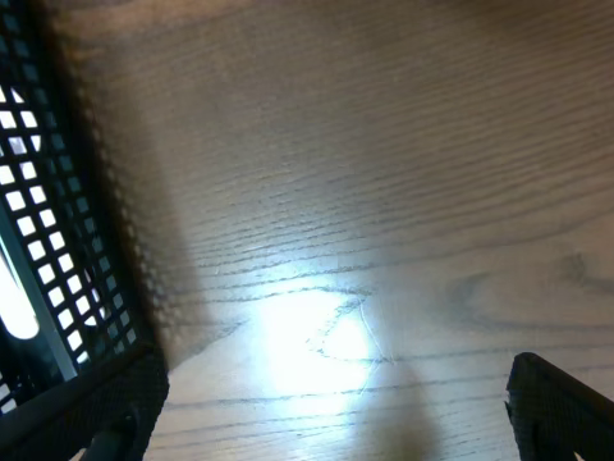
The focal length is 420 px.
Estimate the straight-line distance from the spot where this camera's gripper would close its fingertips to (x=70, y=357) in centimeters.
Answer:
16.0

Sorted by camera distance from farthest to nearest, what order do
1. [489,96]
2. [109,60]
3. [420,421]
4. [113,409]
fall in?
1. [420,421]
2. [109,60]
3. [489,96]
4. [113,409]

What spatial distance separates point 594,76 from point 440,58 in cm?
8.3

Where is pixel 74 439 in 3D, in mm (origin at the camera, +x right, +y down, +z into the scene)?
(-37, 33, 68)

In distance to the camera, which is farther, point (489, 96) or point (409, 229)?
point (409, 229)

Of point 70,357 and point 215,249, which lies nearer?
point 70,357

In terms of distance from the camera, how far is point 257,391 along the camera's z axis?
29.6 centimetres

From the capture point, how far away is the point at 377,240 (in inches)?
9.96

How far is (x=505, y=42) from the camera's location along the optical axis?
0.698 ft

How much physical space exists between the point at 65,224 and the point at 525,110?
0.255 m

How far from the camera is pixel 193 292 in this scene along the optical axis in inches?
11.01

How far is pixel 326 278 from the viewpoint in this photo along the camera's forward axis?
10.42 inches

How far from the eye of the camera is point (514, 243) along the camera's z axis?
24.3 cm

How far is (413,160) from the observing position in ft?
0.777

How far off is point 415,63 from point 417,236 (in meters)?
0.099

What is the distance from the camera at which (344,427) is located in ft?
0.971

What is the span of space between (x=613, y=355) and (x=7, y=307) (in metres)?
0.400

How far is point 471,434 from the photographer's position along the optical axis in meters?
0.285

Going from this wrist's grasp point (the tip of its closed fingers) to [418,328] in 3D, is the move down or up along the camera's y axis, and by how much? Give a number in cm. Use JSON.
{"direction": "down", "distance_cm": 2.9}

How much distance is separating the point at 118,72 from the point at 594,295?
0.315 m

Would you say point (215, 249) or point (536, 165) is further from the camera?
point (215, 249)

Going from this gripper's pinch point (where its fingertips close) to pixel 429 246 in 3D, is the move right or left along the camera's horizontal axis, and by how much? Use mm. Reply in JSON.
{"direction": "right", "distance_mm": 69}

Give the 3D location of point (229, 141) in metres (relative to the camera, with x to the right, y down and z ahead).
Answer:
(-0.045, -0.052, 0.248)

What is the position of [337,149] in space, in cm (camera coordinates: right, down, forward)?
(1.8, -4.7, 24.1)

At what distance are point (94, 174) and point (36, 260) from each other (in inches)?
3.09

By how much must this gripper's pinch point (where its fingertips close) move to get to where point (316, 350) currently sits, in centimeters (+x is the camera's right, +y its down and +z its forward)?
(0.1, 4.6, 18.6)

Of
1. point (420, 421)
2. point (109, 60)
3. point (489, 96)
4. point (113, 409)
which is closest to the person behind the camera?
point (113, 409)
